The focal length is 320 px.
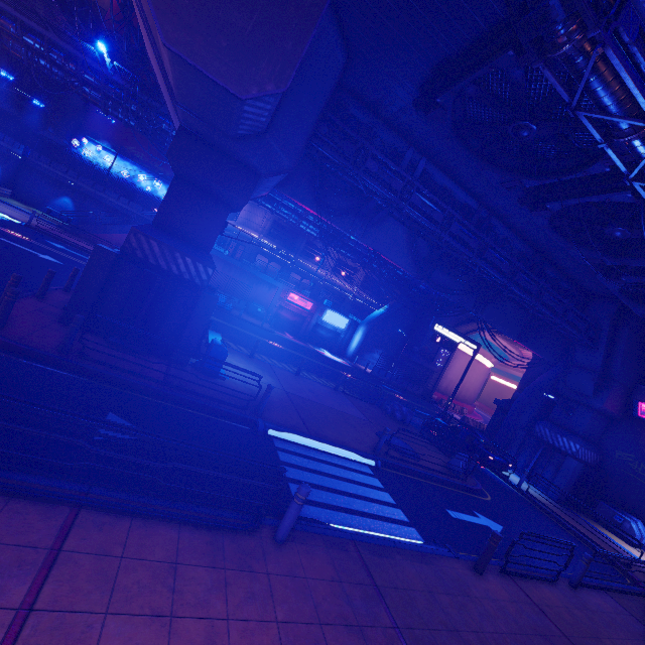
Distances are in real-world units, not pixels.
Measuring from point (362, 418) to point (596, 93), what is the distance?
46.4 ft

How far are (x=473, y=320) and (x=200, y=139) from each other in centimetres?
3477

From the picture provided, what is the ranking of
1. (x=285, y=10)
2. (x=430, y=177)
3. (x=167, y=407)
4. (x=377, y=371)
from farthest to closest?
(x=377, y=371), (x=430, y=177), (x=167, y=407), (x=285, y=10)

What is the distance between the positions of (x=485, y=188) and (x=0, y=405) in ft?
60.6

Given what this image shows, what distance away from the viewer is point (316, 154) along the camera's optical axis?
42.4ft

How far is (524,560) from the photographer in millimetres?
10180

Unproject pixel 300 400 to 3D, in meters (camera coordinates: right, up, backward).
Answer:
(-0.96, -3.47, -14.31)

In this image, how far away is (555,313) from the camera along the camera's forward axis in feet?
62.1

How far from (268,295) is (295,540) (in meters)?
32.2

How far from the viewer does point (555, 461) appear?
67.0 ft

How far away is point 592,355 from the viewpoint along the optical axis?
810 inches

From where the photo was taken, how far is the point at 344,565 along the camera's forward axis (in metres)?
5.92

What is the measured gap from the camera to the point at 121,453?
6234mm

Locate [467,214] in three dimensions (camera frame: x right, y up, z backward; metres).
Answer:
(8.03, 6.02, -17.91)

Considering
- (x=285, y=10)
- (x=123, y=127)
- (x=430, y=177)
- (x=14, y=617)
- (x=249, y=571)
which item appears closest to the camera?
(x=14, y=617)

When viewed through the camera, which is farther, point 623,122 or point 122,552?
point 623,122

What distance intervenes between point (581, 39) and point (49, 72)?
108 feet

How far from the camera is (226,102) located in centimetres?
768

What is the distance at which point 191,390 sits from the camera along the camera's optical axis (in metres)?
9.72

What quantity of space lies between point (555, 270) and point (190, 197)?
20685 mm

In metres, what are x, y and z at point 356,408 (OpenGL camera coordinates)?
(1.86, -4.75, -17.77)

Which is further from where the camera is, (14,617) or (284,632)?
(284,632)

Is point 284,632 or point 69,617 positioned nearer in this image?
point 69,617
